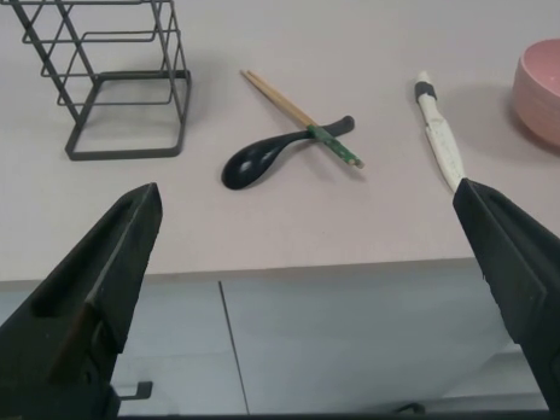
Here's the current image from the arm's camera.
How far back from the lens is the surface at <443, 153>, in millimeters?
roughly 410 mm
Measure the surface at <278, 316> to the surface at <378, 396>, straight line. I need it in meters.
roughly 0.595 m
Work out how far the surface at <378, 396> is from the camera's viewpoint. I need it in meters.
roughly 0.895 m
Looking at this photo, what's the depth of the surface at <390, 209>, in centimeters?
roughly 36.8 cm
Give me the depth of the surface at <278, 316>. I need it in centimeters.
roughly 44.2 cm
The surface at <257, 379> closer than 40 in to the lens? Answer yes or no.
yes
